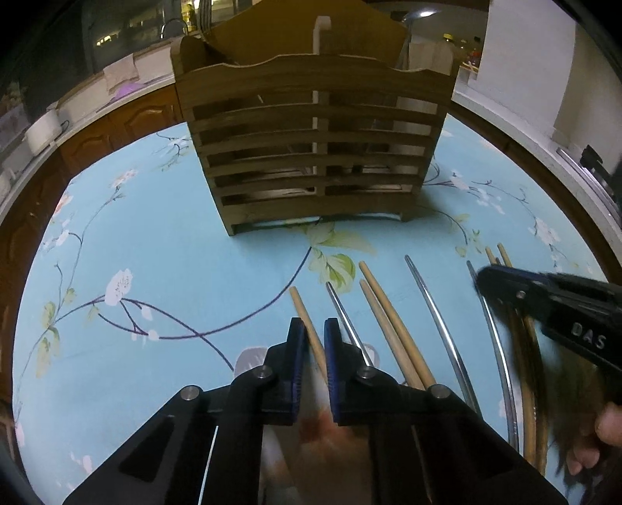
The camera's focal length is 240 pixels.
[INFO] the spot at pixel x=440, y=331 vs the spot at pixel x=254, y=225 nearer camera: spot at pixel x=440, y=331
[INFO] the spot at pixel x=162, y=171 vs the spot at pixel x=334, y=275 nearer camera: spot at pixel x=334, y=275
[INFO] the spot at pixel x=164, y=415 vs the spot at pixel x=327, y=272 nearer camera: spot at pixel x=164, y=415
[INFO] the spot at pixel x=411, y=325 z-depth (inches): 5
[INFO] the spot at pixel x=334, y=275 / the spot at pixel x=162, y=171 distance (inches): 9
